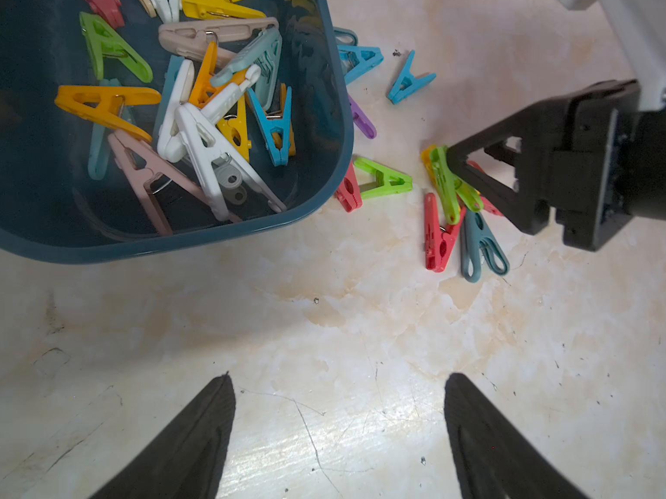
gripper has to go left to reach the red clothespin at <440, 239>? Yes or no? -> No.
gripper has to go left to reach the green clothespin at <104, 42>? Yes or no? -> Yes.
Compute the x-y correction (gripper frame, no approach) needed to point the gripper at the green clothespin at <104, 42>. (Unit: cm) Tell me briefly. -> Move the gripper 13.2 centimetres left and 10.4 centimetres up.
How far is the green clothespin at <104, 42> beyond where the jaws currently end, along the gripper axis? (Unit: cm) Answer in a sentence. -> The remaining forward travel before the fingers are even with the green clothespin at <104, 42> is 13.4 centimetres.
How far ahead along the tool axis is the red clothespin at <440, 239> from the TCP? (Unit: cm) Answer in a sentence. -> The gripper's remaining advance to be level with the red clothespin at <440, 239> is 13.6 centimetres.
